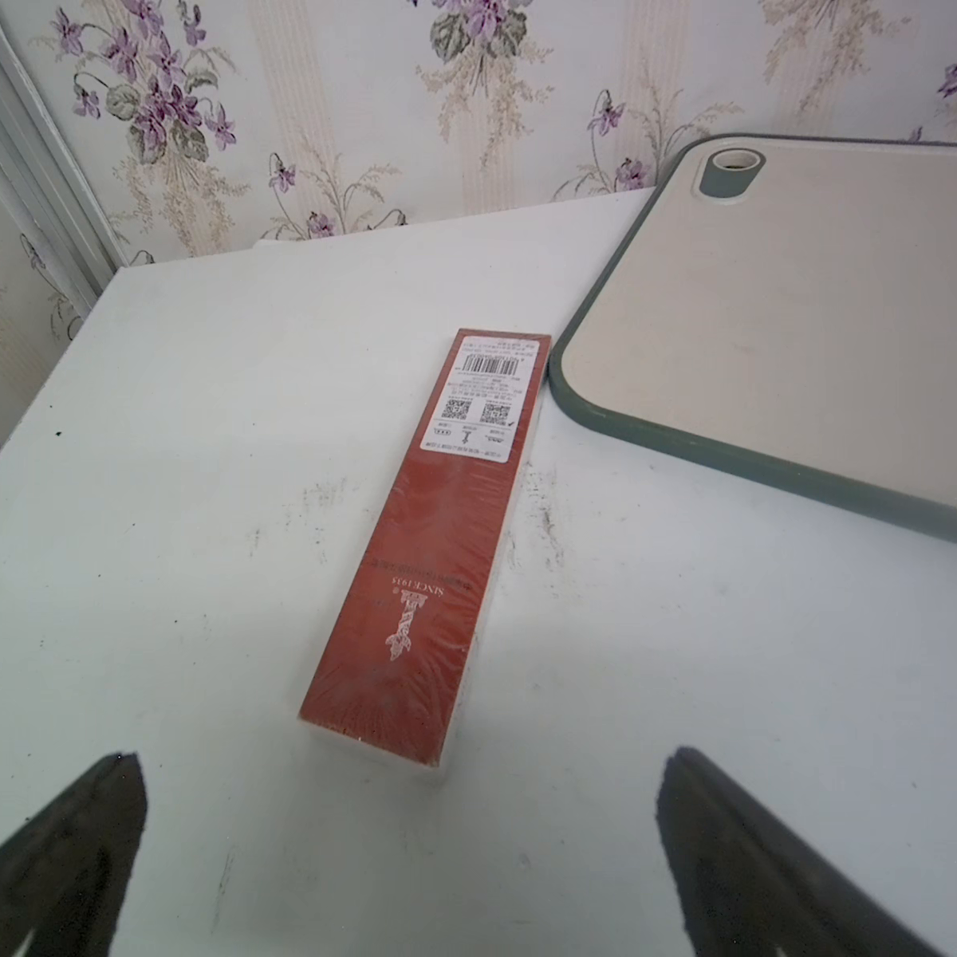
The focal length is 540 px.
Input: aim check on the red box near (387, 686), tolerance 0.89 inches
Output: no
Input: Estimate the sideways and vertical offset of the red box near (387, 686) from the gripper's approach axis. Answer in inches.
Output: 0.2 left and 2.0 down
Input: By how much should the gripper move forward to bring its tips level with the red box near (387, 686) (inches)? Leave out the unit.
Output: 2.6
